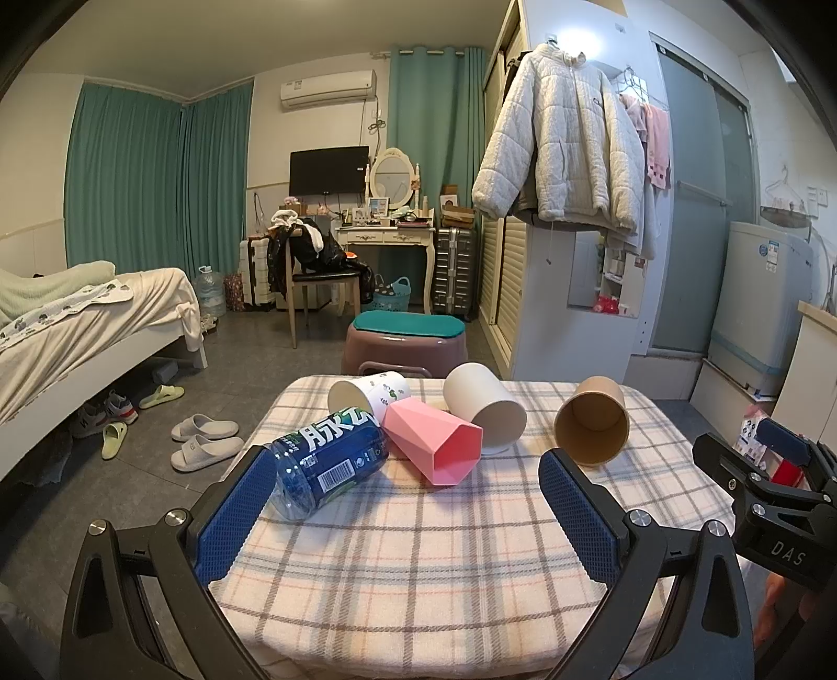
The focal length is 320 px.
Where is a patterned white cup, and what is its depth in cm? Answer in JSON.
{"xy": [369, 395], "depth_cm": 33.2}
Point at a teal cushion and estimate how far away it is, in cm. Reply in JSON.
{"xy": [408, 324], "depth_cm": 88.1}
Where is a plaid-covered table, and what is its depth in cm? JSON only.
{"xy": [419, 550], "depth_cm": 22.6}
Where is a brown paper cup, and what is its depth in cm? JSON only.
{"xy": [594, 427], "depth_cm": 35.6}
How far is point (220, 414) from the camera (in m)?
1.23
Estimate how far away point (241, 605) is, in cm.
15.9
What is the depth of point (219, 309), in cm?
248.7
